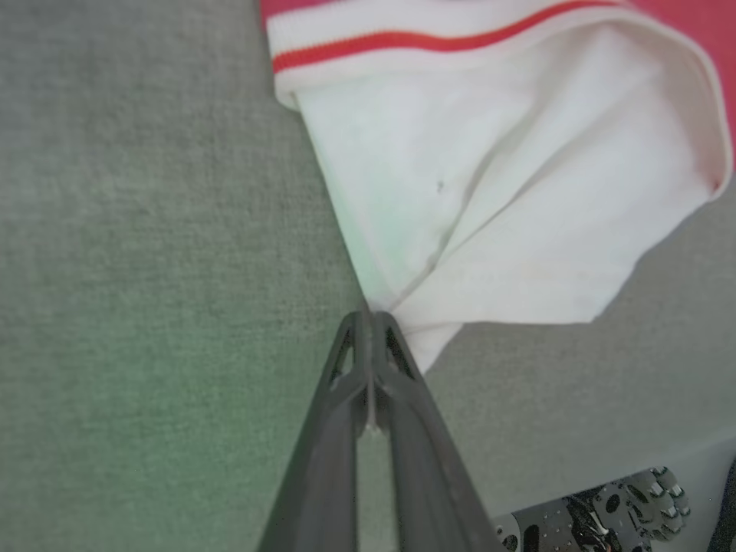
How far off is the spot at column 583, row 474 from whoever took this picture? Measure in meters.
0.161

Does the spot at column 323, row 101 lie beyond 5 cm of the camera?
Yes.

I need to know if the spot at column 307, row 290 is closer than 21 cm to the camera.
Yes.

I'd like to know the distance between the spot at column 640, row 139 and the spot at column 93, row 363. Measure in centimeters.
16.9

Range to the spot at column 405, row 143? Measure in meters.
0.098

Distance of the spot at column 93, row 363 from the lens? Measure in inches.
3.5

